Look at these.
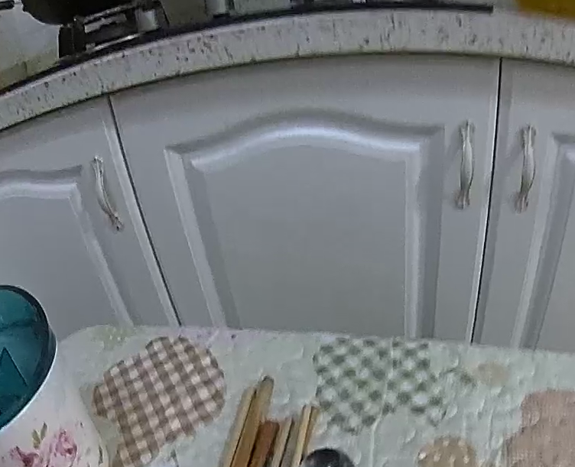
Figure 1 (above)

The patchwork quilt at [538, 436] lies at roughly 27.8 centimeters from the camera.
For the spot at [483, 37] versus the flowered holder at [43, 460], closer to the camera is the flowered holder at [43, 460].
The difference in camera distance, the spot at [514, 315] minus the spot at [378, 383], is 26.1 centimeters.
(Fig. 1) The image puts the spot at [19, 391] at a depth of 29.6 centimeters.
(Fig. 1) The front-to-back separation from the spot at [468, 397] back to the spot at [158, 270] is 35.0 centimeters.
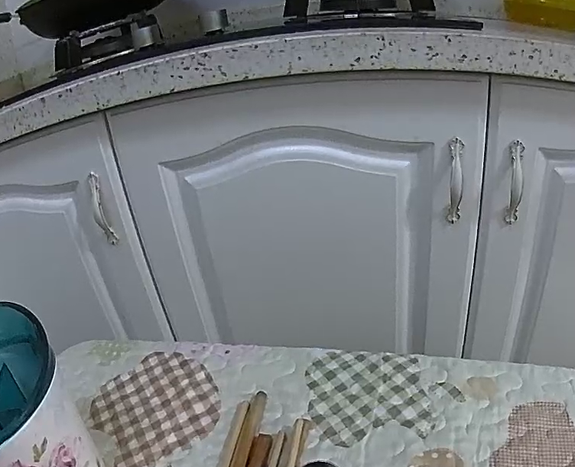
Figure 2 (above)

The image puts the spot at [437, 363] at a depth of 37.7 centimeters.
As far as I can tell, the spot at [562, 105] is 45.6 centimeters from the camera.
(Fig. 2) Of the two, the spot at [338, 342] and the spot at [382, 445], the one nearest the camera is the spot at [382, 445].
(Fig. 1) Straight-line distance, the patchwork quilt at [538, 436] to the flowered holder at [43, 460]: 34.3 centimeters.
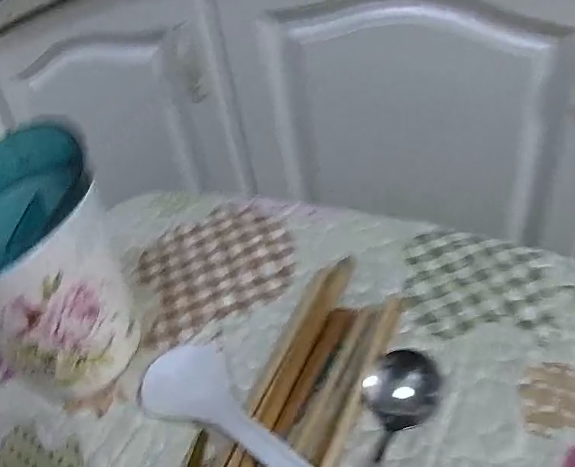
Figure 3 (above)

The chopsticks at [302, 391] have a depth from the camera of 23.9 centimeters.
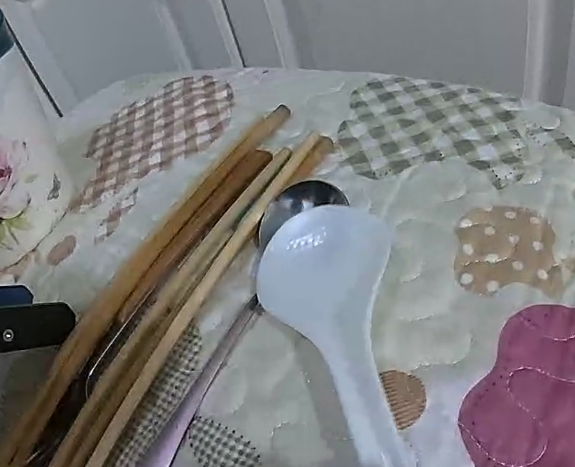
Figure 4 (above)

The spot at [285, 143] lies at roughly 26.0 centimeters from the camera.
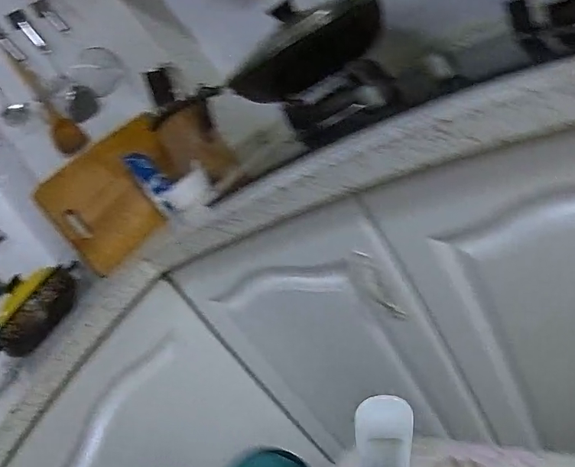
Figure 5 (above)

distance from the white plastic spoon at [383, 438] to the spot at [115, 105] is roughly 127.8 centimeters
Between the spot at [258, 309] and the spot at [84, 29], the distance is 98.1 centimeters.
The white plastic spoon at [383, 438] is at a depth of 10.8 centimeters.
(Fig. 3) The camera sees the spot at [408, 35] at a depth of 45.1 centimeters.
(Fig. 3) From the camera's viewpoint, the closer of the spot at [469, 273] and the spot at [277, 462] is the spot at [277, 462].
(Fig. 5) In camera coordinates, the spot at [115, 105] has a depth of 120.8 centimeters.
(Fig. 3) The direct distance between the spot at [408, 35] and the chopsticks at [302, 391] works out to 38.0 centimeters.
